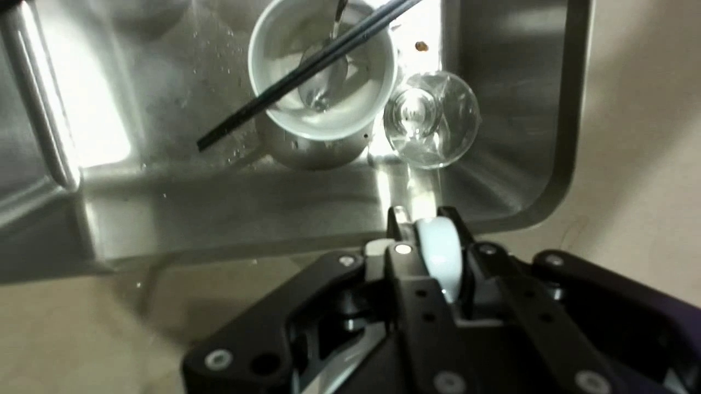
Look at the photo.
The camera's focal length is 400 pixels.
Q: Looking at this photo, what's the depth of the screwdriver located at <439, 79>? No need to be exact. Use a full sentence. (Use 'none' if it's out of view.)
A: none
Q: What's the depth of the cup located at <442, 254> in this frame? No need to be exact. Use a full sentence. (Use 'none' if it's out of view.)
A: The camera sees the cup located at <442, 254> at a depth of 14 cm.
